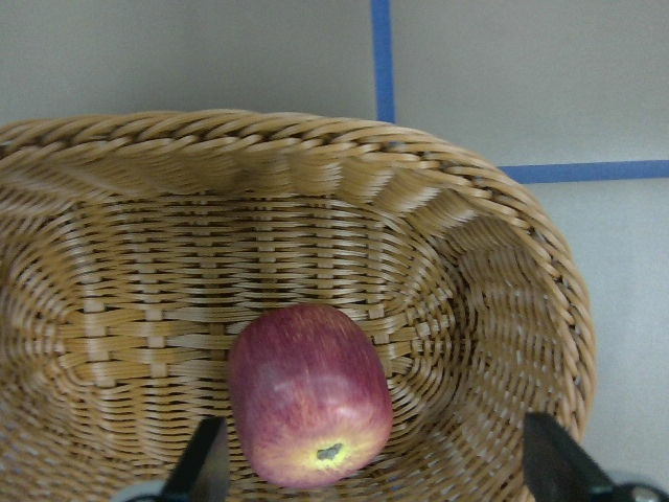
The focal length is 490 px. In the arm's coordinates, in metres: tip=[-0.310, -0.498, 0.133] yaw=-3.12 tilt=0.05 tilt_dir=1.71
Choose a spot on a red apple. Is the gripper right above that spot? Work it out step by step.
Red apple: pixel (312, 408)
Going straight down, the gripper lands at: (360, 344)
Offset right in the picture: about -0.022 m
Offset up in the picture: about -0.019 m
Picture right, in the arm's axes = (cos(yaw), sin(yaw)) = (cos(-3.12), sin(-3.12)) = (-1.000, -0.022)
Picture up, in the arm's axes = (-sin(yaw), cos(yaw)) = (0.022, -1.000)
Move = offset right * picture right + offset up * picture up = -0.022 * (-1.000, -0.022) + (-0.019) * (0.022, -1.000) = (0.022, 0.019) m
New position = tip + move = (-0.310, -0.498) + (0.022, 0.019) = (-0.288, -0.479) m
Length of the move = sqrt(0.022^2 + 0.019^2) = 0.029 m
Lined up (within 0.02 m)? 0.029 >= 0.02, so no
